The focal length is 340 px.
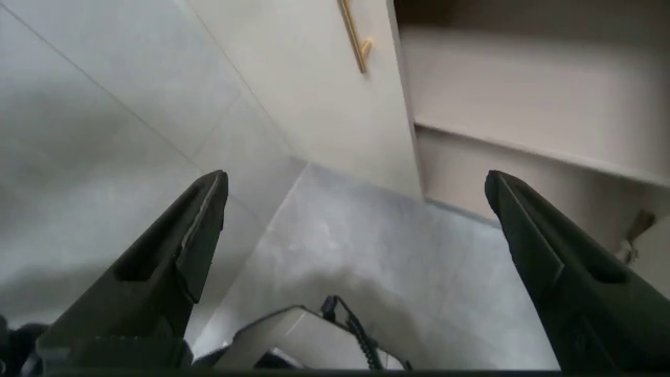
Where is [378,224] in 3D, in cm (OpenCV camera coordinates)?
(12.8, 10.6, 98.5)

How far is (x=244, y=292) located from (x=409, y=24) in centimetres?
87.6

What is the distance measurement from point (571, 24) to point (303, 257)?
842mm

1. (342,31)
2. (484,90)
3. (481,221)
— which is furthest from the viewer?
(481,221)

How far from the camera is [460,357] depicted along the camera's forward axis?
30.77 inches

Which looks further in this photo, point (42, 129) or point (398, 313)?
point (398, 313)

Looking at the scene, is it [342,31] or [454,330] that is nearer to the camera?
[342,31]

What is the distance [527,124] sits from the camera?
1.819ft

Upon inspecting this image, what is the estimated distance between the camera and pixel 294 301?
99.2 centimetres

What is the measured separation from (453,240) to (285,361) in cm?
51.2

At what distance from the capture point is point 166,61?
0.612 m

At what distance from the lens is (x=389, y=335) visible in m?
0.863

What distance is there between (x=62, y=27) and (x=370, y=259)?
2.632 ft

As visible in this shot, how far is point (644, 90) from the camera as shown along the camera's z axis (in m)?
0.520

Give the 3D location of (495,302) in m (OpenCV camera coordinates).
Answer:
(0.379, 0.268, 0.799)

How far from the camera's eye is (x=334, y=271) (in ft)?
3.220

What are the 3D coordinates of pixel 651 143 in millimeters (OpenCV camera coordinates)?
(446, -62, 477)

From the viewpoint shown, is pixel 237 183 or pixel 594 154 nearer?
pixel 594 154

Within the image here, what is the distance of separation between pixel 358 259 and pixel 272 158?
0.370m

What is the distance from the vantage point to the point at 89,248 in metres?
0.639

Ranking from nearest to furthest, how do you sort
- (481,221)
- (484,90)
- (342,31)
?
(342,31) < (484,90) < (481,221)

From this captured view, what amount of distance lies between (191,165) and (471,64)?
605 mm

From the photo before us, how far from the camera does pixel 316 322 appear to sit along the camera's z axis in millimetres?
668
